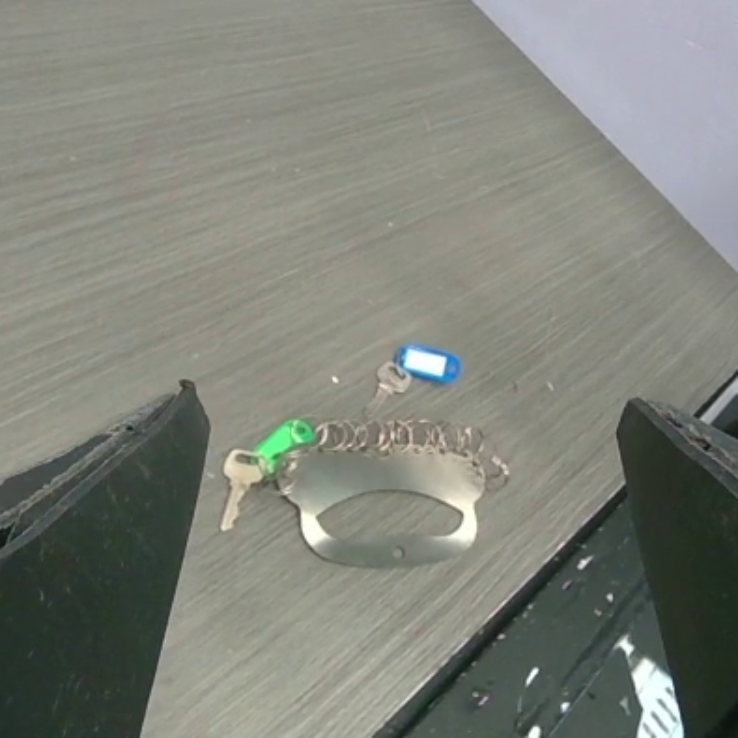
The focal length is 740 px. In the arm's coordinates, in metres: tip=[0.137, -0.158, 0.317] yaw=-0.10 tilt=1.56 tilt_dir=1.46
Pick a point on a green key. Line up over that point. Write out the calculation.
Green key: at (294, 434)
Going straight down, the gripper lands at: (186, 711)
Error right in the picture ≈ 0.036 m
Error up in the picture ≈ 0.165 m
Picture right, in the arm's axes = (cos(yaw), sin(yaw)) = (cos(-0.10), sin(-0.10)) = (0.995, -0.100)
Picture up, in the arm's axes = (-sin(yaw), cos(yaw)) = (0.100, 0.995)
Move = error right × picture right + error up × picture up = 0.036 × (0.995, -0.100) + 0.165 × (0.100, 0.995) = (0.052, 0.161) m
New position = tip + move = (0.137, -0.158) + (0.052, 0.161) = (0.189, 0.003) m
Distance to move = √(0.052² + 0.161²) = 0.169 m
Lined up before moving (within 0.02 m)? 0.169 ≥ 0.02, so no
